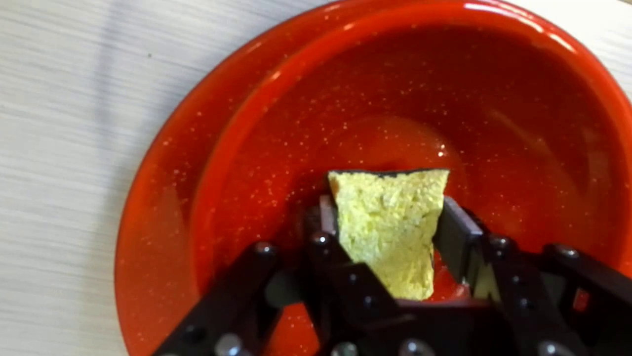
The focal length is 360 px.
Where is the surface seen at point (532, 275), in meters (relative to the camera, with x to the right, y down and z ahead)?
(0.060, 0.027, 0.100)

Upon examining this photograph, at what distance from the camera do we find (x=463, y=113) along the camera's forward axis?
161 mm

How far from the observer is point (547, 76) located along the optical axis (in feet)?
0.438

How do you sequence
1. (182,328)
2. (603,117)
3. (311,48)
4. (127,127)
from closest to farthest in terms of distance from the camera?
(182,328)
(311,48)
(603,117)
(127,127)

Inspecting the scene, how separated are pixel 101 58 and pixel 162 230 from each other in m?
0.076

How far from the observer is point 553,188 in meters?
0.164

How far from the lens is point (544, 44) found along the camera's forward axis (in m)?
0.124

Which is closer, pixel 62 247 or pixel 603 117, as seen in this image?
pixel 603 117

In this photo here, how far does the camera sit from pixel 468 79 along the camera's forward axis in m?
0.145

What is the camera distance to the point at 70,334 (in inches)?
7.18

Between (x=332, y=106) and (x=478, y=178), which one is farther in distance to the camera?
(x=478, y=178)

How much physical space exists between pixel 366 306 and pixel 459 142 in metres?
0.111

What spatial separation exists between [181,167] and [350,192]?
0.230 feet

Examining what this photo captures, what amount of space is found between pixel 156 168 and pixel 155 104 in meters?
0.031

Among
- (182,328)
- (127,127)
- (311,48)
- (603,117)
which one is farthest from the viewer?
(127,127)

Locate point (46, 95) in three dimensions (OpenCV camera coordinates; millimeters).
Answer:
(-114, -35, 153)

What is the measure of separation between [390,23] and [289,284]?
0.292 feet

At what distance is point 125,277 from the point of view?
158 mm

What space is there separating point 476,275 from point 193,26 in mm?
146

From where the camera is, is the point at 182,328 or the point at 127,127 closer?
the point at 182,328

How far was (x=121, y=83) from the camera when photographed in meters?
0.155

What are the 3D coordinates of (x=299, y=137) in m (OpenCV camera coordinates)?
(-0.007, -0.018, 0.158)

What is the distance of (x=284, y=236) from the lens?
0.174m
